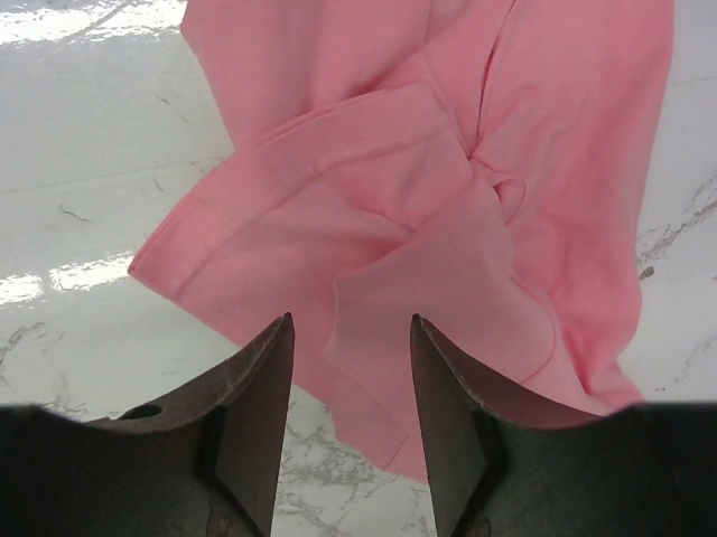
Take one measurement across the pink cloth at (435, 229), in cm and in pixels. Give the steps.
Actual size ≈ 24.1 cm
Edge pixels: (177, 206), (634, 248)
Apparent size = √((634 - 177)² + (248 - 206)²) = 459 px
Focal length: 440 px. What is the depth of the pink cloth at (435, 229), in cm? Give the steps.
Distance = focal length · actual size / apparent size = 440 · 24.1 / 459 = 23.1 cm
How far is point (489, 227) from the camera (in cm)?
21.2
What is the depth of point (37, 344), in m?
0.191
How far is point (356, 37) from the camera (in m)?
0.195
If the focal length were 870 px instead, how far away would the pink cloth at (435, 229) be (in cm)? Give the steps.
Distance = focal length · actual size / apparent size = 870 · 24.1 / 459 = 45.7 cm
